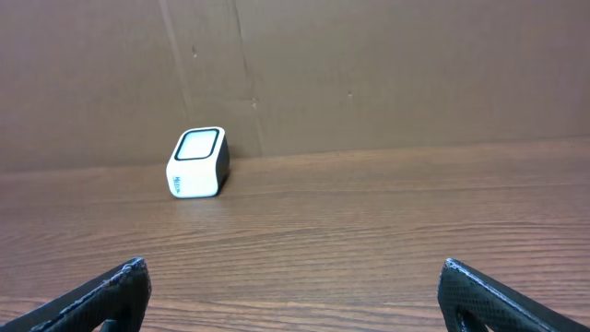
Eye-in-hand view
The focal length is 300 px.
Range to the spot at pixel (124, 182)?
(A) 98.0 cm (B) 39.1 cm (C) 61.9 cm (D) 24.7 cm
(C)
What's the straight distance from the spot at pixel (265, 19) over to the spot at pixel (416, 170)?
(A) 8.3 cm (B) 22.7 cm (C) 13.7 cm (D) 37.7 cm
(D)
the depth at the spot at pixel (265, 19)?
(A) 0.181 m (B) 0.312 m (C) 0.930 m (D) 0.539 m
(D)
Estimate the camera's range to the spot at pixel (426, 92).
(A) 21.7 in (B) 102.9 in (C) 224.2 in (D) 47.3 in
(A)
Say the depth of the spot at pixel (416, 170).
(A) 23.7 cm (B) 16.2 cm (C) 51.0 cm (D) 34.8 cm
(C)
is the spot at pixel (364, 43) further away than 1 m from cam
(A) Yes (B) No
(B)
